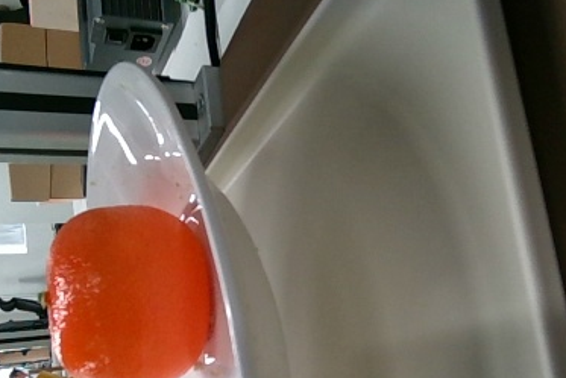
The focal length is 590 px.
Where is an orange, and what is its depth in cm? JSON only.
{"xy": [129, 275], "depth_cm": 19.0}
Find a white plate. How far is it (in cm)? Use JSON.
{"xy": [375, 172], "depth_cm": 18.4}
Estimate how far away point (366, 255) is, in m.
0.19
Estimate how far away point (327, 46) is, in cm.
20.2
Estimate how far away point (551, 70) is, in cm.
12.3
